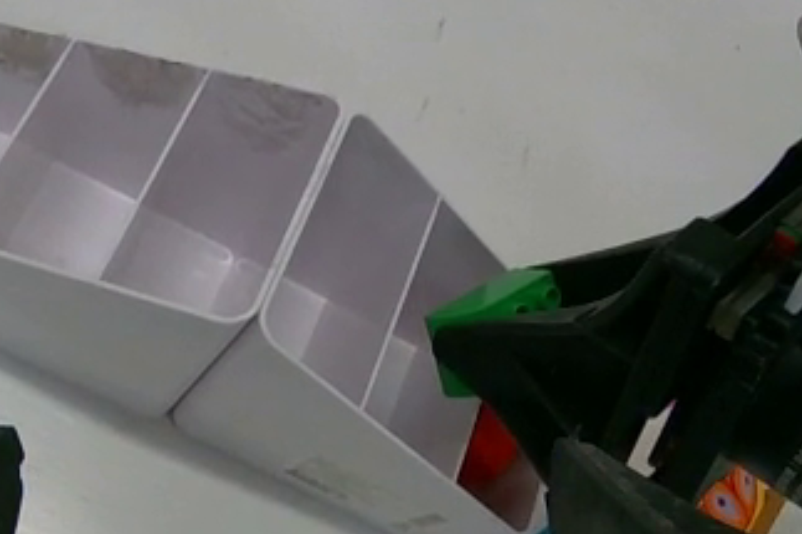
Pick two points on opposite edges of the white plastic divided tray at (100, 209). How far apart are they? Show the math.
Physical size ~ 14.0 cm
Edge pixels: (155, 412), (303, 92)
Size in pixels = sqrt((303 - 155)**2 + (412 - 92)**2) = 353 px
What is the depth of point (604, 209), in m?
0.549
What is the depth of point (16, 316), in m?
0.361
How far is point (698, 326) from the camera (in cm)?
23.6
